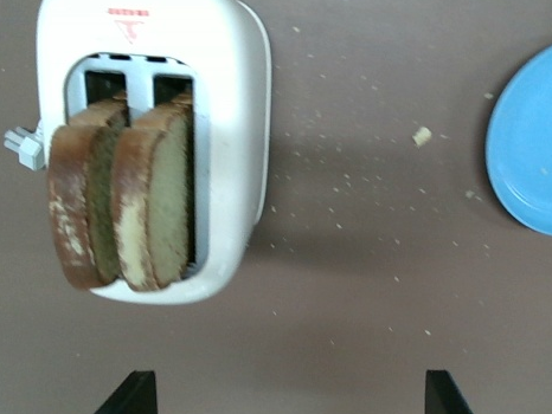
**Give me the depth of pixel 346,225.**
0.478 m

**Estimate how far from the lens pixel 75,369 is.**
0.551 m

**Are the camera and pixel 372,364 separated by more than 0.2 m?**
Yes

